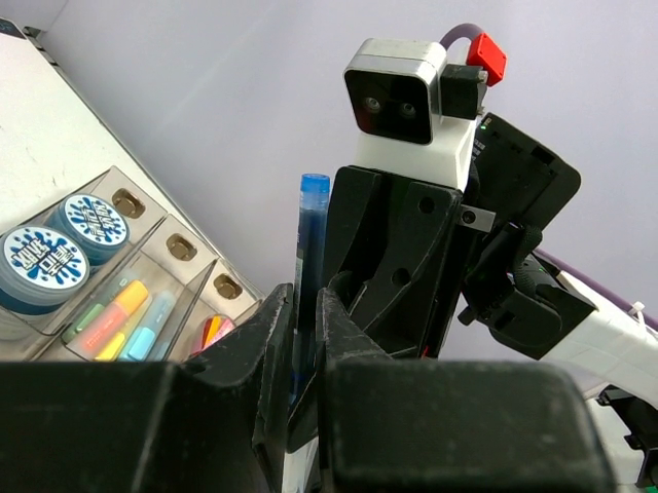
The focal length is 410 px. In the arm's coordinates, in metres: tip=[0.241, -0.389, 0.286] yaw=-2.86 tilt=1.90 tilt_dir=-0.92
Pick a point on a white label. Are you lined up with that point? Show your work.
White label: at (93, 216)
Spot straight below the gripper: below the picture
Offset right in the picture ≈ -0.112 m
Offset up in the picture ≈ 0.221 m
Picture right, in the arm's axes = (cos(yaw), sin(yaw)) = (cos(-2.86), sin(-2.86)) = (-0.961, -0.278)
Picture up, in the arm's axes = (-sin(yaw), cos(yaw)) = (0.278, -0.961)
Move = offset right * picture right + offset up * picture up = -0.112 * (-0.961, -0.278) + 0.221 * (0.278, -0.961) = (0.169, -0.181) m
Target = tip + move = (0.241, -0.389) + (0.169, -0.181) = (0.410, -0.570) m
Length of the move = sqrt(0.169^2 + (-0.181)^2) = 0.248 m
Lined up (within 0.02 m)? 0.248 >= 0.02, so no
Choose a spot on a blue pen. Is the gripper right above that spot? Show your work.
Blue pen: at (140, 343)
Spot straight below the gripper: below the picture
Offset right in the picture ≈ 0.000 m
Offset up in the picture ≈ 0.193 m
Picture right, in the arm's axes = (cos(yaw), sin(yaw)) = (cos(-2.86), sin(-2.86)) = (-0.961, -0.278)
Picture up, in the arm's axes = (-sin(yaw), cos(yaw)) = (0.278, -0.961)
Move = offset right * picture right + offset up * picture up = 0.000 * (-0.961, -0.278) + 0.193 * (0.278, -0.961) = (0.054, -0.185) m
Target = tip + move = (0.241, -0.389) + (0.054, -0.185) = (0.295, -0.574) m
Length of the move = sqrt(0.054^2 + (-0.185)^2) = 0.193 m
Lined up (within 0.02 m)? 0.193 >= 0.02, so no
